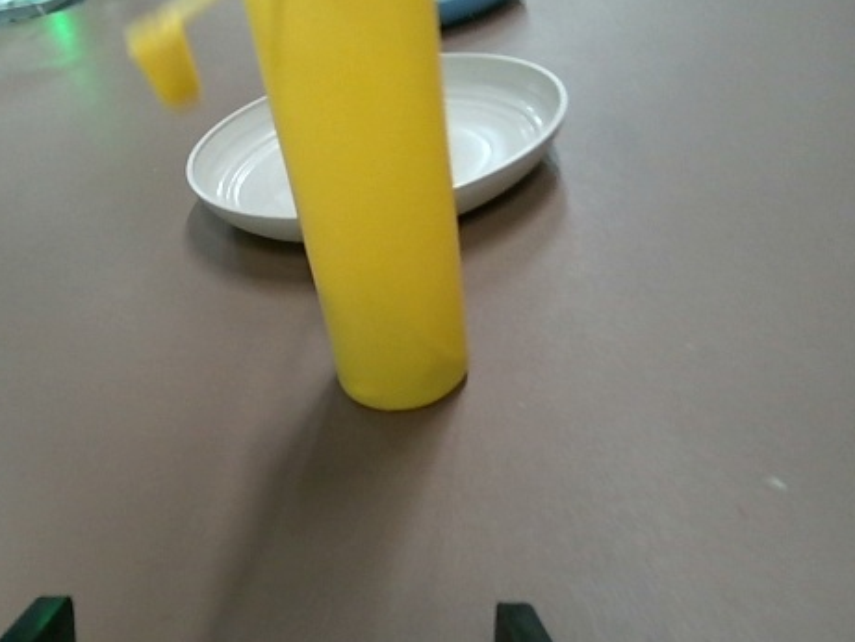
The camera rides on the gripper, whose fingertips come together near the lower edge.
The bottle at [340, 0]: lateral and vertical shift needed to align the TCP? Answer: right by 0.4 in, then up by 5.5 in
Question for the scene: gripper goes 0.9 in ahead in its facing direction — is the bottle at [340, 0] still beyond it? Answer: no
